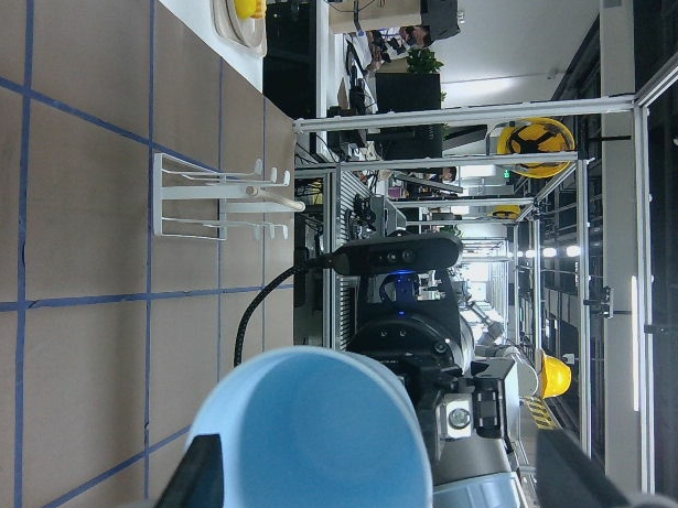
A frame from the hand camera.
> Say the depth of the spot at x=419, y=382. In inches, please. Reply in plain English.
Maybe 11.0 inches.
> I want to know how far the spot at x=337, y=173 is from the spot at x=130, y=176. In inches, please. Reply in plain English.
~55.3 inches
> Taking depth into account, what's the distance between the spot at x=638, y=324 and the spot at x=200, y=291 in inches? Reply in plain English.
Approximately 45.1 inches.
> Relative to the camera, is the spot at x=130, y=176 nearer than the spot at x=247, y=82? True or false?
True
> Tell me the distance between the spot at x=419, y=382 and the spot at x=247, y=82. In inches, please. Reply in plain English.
Around 40.7 inches, point to point.
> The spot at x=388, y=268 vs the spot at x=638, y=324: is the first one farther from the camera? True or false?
False
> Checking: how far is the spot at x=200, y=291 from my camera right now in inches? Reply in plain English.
Close to 37.5 inches.
